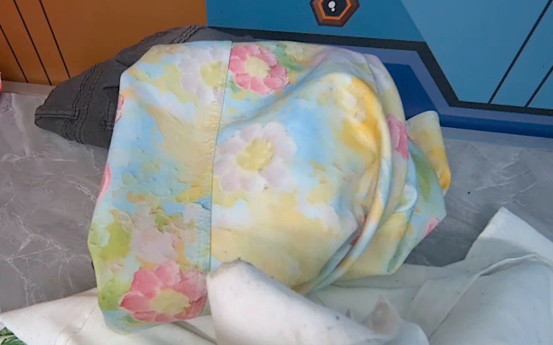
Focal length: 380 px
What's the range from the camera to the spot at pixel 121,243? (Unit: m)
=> 0.183
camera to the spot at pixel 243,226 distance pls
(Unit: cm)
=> 20.4
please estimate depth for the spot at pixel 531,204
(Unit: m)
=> 0.406
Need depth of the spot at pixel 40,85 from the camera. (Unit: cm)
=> 49.9
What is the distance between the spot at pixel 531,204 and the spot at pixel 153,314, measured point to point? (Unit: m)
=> 0.378
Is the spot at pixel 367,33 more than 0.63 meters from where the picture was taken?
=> no
